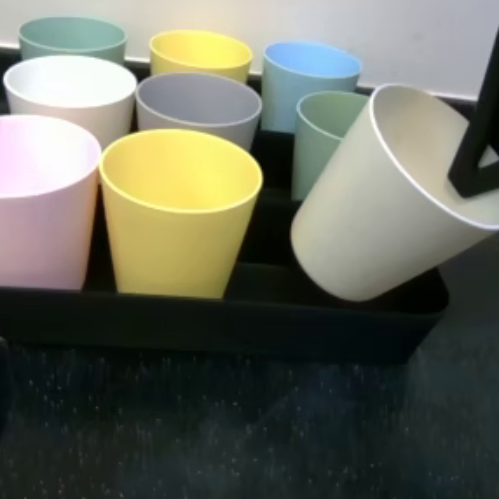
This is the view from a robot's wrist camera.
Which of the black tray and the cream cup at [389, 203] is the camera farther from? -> I'd go with the black tray.
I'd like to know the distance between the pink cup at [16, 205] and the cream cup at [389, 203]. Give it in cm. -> roughly 14.9 cm
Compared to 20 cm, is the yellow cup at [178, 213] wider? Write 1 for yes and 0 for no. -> 0
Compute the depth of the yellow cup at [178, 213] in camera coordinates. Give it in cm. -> 23.3 cm from the camera.
